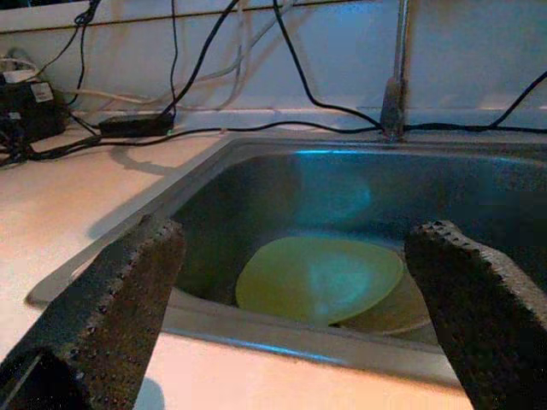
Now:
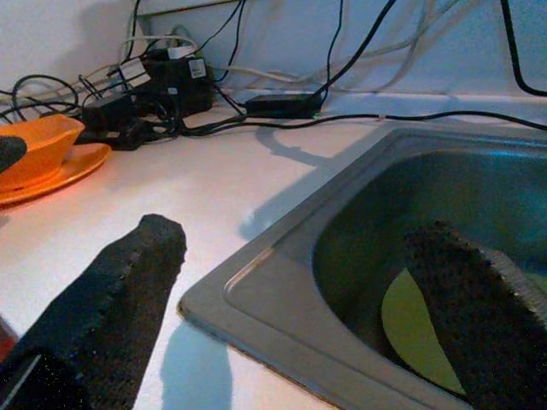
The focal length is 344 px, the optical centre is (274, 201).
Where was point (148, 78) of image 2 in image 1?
out of view
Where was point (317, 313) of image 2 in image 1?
hidden
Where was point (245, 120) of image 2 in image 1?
[101, 141]
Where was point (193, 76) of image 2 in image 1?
[38, 100]
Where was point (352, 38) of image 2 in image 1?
[190, 64]
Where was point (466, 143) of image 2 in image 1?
[285, 146]
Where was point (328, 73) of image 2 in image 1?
[173, 94]
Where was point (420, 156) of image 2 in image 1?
[252, 159]
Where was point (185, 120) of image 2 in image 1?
[33, 144]
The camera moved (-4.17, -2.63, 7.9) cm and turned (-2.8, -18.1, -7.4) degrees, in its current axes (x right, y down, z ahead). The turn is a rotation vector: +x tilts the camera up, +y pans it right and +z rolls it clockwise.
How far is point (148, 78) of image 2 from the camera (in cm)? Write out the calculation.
In image 1: out of view, so can't triangulate
Estimated depth ≈ 68.3 cm
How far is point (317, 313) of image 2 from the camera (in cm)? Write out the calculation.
In image 1: hidden, so can't triangulate
Estimated depth ≈ 20.6 cm
